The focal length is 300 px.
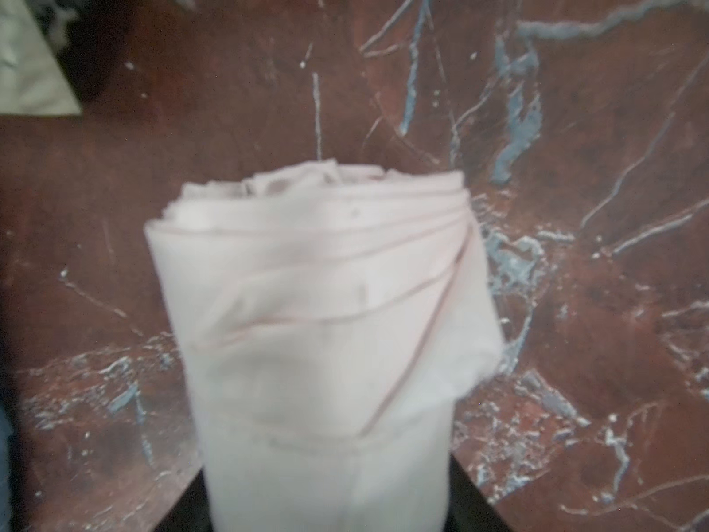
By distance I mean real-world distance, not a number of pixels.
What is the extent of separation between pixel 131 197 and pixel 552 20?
12.4 centimetres

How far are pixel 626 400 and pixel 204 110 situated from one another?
0.16m

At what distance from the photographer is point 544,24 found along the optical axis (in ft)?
0.28

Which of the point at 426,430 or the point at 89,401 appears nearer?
the point at 426,430

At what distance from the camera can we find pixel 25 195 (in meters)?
0.07

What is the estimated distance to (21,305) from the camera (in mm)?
80

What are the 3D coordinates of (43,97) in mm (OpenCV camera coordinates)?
(-65, -33, 57)

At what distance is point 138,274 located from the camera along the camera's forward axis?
0.273 ft

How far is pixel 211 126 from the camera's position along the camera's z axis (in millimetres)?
78

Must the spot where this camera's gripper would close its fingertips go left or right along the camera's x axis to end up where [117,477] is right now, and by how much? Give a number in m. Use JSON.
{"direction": "left", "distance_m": 0.072}

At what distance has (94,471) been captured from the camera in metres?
0.09

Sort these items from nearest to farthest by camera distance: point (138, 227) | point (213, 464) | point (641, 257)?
point (213, 464), point (138, 227), point (641, 257)

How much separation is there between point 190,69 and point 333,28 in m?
0.04

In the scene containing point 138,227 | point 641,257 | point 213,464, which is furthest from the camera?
point 641,257

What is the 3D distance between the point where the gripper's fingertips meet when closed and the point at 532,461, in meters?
0.07

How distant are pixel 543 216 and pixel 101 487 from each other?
16.5 centimetres

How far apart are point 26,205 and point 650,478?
22.2 centimetres

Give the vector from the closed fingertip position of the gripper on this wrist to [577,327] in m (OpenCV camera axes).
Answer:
(0.080, -0.031, 0.008)

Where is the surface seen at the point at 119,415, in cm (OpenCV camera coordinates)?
(-7.6, 4.5, 9.0)

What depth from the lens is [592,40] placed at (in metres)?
0.09

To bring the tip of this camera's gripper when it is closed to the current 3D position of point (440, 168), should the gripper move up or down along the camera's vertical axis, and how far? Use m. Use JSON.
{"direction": "up", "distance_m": 0.076}

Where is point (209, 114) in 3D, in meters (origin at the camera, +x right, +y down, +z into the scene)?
(-0.040, -0.039, 0.078)

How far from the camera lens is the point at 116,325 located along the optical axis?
8.5 cm

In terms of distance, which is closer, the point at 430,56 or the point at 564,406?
the point at 430,56

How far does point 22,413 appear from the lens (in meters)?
0.09

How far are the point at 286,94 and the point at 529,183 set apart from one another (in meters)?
0.07

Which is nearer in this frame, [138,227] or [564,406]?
[138,227]
